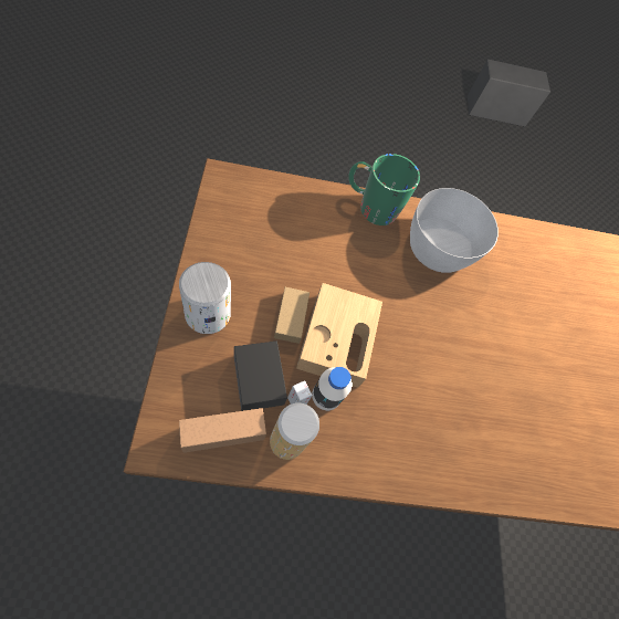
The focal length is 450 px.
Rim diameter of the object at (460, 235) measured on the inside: 15.4 centimetres
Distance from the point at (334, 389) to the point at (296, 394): 5.5 centimetres
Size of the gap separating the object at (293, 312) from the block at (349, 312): 0.6 centimetres
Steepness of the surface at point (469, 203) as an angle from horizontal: 84 deg
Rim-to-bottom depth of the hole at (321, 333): 0.7 centimetres
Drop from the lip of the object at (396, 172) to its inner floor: 10.6 centimetres
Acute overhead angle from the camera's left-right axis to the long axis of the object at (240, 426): 10 deg
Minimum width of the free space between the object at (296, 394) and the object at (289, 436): 2.0 centimetres
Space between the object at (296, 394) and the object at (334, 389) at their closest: 1.6 centimetres
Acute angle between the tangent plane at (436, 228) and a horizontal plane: 0 deg
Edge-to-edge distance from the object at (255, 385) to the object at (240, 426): 0.9 centimetres
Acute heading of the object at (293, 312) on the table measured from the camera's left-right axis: 81 deg
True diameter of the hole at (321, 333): 3.1 centimetres
